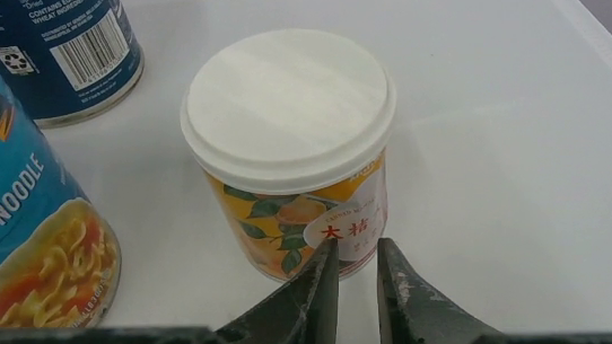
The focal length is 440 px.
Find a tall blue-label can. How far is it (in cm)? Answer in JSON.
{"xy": [69, 59], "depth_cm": 20.3}
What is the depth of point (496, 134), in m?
0.22
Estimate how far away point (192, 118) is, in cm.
12.5
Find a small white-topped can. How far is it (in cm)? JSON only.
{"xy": [287, 113], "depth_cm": 12.7}
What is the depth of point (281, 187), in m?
0.12
